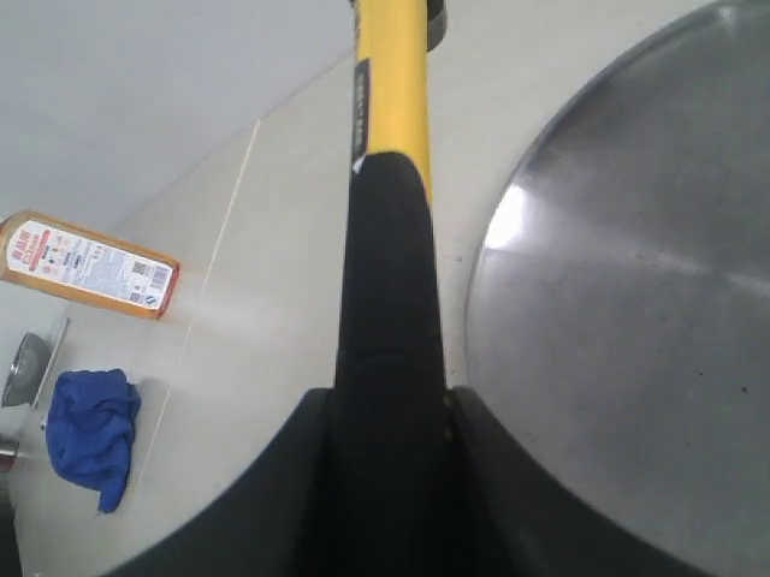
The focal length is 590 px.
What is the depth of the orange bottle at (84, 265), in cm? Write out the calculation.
Actual size ≈ 8.9 cm
Edges: (74, 300), (94, 232)
Size in the image = sqrt((94 - 74)^2 + (300 - 232)^2) = 71 px
Depth = focal length * actual size / size in the image = 590 * 8.9 / 71 = 74.0 cm
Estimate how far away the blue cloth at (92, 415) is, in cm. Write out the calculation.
Actual size ≈ 14.4 cm
Edges: (81, 485), (100, 370)
Size in the image = sqrt((100 - 81)^2 + (485 - 370)^2) = 117 px
Depth = focal length * actual size / size in the image = 590 * 14.4 / 117 = 72.6 cm
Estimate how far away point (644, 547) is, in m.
0.066
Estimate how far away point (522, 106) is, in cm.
32.7
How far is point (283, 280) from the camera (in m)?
0.508
